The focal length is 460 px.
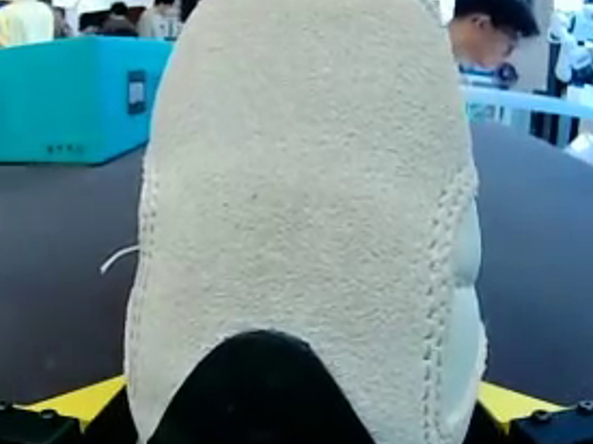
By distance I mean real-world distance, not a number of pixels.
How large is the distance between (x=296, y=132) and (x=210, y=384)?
4.0cm

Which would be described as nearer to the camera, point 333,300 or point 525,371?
point 333,300

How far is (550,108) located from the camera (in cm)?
198.4

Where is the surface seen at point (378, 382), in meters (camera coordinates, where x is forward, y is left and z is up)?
(0.066, -0.012, -0.024)

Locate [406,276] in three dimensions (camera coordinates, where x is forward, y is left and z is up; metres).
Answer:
(0.067, -0.017, -0.008)

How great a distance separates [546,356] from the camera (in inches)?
6.62

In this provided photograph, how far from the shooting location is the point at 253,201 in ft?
0.228

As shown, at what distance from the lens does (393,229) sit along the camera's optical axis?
0.222ft

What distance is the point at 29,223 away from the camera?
11.54 inches

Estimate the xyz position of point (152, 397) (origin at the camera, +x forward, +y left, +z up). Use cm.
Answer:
(7.2, 2.5, -3.1)

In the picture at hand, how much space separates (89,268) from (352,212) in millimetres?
209

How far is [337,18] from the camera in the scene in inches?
2.75

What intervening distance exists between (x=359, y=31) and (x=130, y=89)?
1.667 ft

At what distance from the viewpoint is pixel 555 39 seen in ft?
7.358

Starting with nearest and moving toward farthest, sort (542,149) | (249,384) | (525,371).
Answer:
1. (249,384)
2. (525,371)
3. (542,149)

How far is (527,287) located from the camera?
0.751 feet

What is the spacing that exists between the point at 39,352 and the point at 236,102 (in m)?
0.148

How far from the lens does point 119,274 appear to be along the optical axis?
23.0 cm

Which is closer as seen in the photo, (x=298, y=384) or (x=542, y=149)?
(x=298, y=384)

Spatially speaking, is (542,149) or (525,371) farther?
(542,149)

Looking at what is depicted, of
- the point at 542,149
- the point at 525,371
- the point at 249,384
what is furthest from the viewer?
the point at 542,149

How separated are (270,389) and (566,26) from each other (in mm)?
2943
